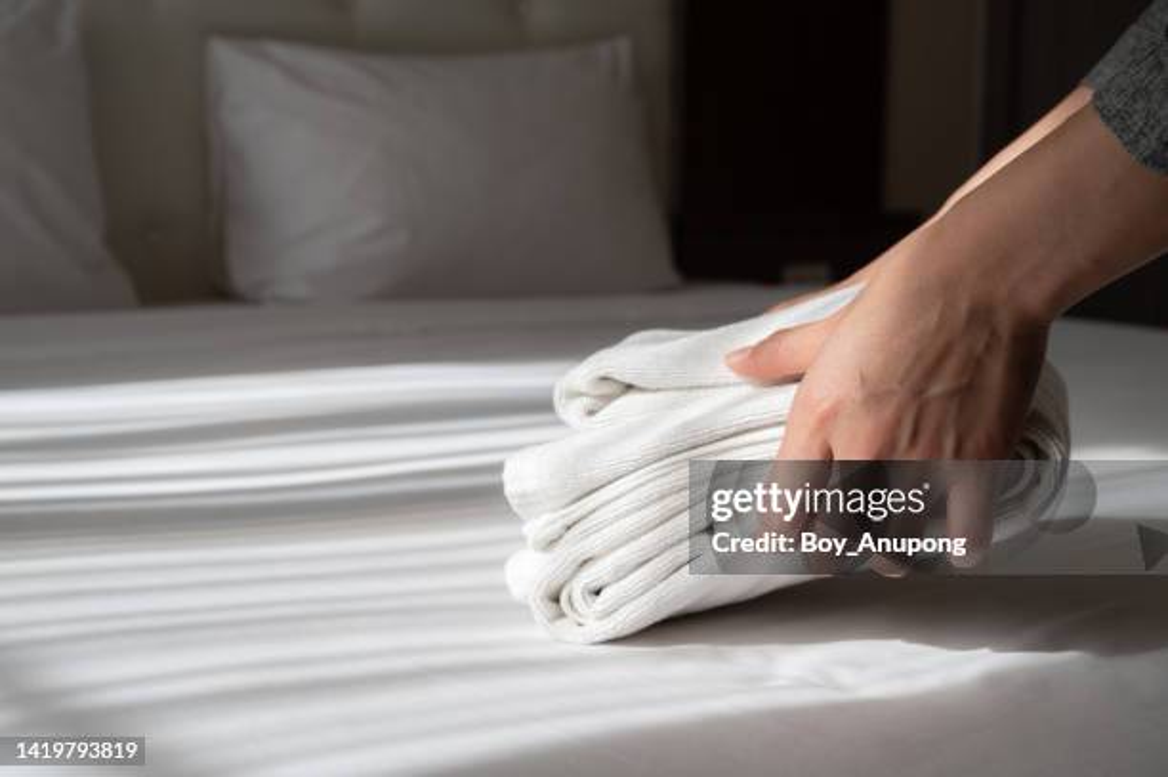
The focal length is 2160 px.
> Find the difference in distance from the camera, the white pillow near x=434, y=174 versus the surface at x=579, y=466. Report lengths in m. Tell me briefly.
by 1.69 m
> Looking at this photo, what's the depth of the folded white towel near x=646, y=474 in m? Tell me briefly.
Somewhere near 1.22 m.
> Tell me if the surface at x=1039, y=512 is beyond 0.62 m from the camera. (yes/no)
Yes.
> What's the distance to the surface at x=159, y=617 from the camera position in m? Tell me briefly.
Roughly 1.24 m from the viewpoint.
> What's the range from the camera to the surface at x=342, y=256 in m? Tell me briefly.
Roughly 2.88 m from the viewpoint.
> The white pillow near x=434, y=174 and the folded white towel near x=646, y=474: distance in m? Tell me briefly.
Roughly 1.76 m.
